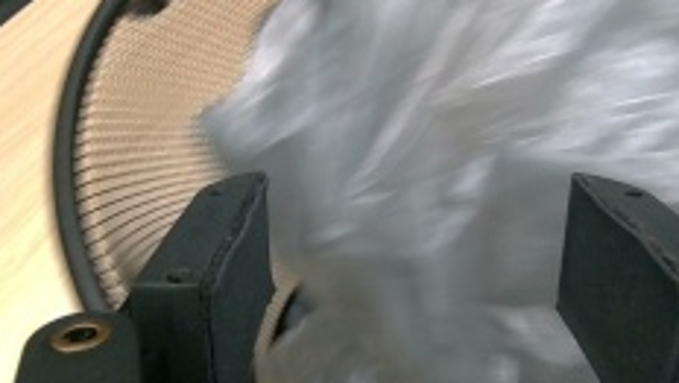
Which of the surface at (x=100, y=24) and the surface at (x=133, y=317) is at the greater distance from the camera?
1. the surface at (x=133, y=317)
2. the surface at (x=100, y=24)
2
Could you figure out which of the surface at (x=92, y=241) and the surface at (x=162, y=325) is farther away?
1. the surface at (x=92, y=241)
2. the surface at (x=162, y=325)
1
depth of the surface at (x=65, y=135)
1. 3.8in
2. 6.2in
2
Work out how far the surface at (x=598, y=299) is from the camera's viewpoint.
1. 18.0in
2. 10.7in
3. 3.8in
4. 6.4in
3
